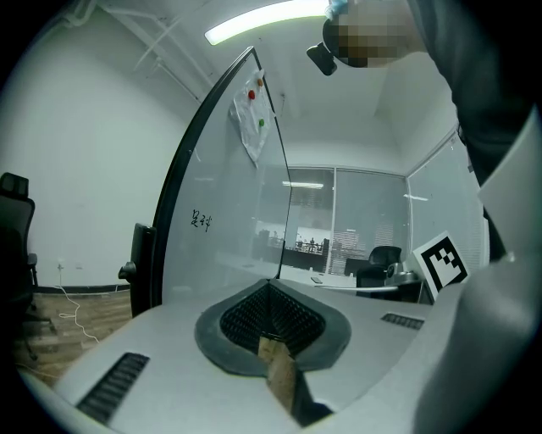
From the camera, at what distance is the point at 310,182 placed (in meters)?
1.883

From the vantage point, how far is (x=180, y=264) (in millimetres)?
163

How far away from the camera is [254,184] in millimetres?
392

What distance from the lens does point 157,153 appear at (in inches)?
51.93

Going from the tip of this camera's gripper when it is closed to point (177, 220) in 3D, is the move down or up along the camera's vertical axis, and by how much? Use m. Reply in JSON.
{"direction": "up", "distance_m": 0.051}

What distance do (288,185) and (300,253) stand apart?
1.104 metres

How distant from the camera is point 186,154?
0.150m

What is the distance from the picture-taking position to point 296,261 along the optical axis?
1790mm

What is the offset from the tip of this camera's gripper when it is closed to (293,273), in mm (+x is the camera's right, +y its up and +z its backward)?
(352, -747, -1666)

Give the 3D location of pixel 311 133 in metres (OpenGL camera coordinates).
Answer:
(0.748, 1.512, -1.957)

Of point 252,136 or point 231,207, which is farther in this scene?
point 252,136

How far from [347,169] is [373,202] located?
2.067ft

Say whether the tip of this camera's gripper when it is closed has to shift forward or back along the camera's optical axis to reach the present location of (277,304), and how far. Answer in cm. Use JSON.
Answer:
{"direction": "back", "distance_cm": 2.1}

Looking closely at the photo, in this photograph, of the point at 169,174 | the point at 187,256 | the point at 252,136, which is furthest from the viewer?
the point at 252,136

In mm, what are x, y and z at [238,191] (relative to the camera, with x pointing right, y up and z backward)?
(-75, 66, -307)

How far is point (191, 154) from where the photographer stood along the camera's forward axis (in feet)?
0.518

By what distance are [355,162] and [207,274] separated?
2.300 metres

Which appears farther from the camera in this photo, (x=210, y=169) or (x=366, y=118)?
(x=366, y=118)

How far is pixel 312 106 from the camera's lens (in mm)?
1860

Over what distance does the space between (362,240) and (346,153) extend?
4.513 feet

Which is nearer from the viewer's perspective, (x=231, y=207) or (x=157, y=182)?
(x=231, y=207)

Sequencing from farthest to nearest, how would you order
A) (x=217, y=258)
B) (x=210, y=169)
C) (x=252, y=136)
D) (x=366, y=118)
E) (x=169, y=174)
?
(x=366, y=118) → (x=252, y=136) → (x=217, y=258) → (x=210, y=169) → (x=169, y=174)

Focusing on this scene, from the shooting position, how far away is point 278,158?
64.8 centimetres

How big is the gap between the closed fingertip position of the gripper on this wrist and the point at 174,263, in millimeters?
147

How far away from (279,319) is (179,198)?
0.181m

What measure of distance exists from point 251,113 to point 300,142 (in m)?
2.077

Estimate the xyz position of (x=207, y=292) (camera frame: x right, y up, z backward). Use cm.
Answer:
(-12.3, -15.0, -22.4)
